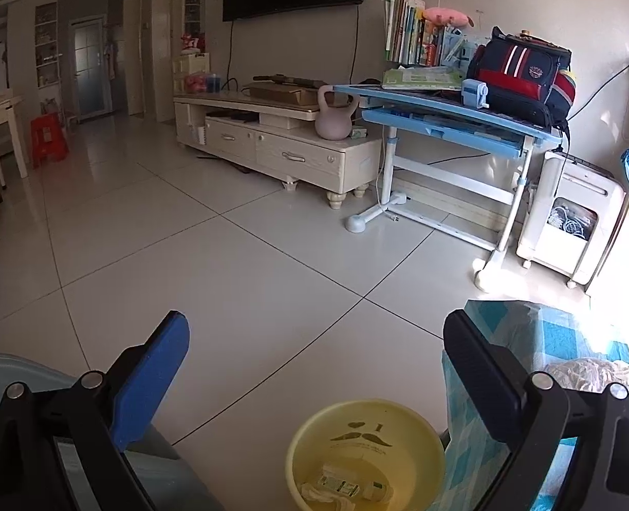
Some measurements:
depth reading for the spot at <220, 383>: 0.72 m
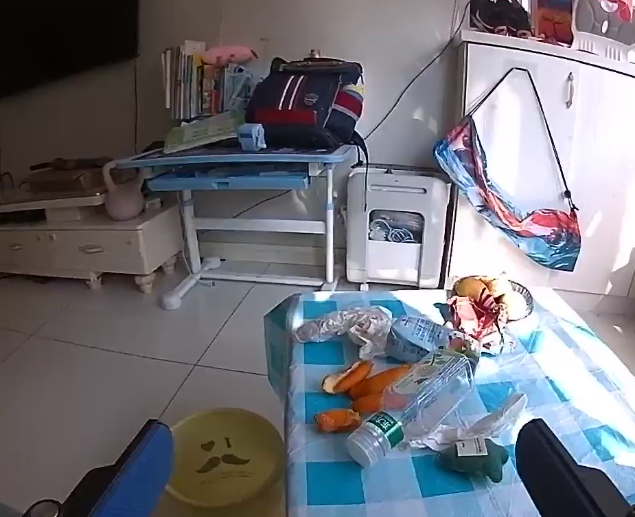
depth reading for the spot at <629, 216>: 1.30 m
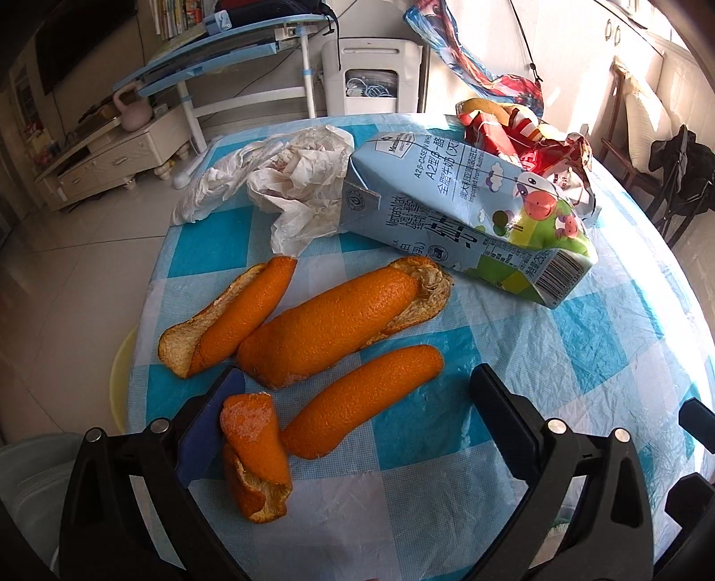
depth reading for the spot at <264, 128>: 0.25 m
